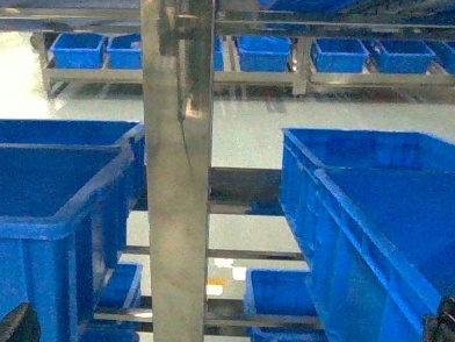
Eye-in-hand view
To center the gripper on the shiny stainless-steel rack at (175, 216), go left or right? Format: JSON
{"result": "left"}
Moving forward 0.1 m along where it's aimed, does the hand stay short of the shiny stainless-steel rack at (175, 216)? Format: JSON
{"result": true}
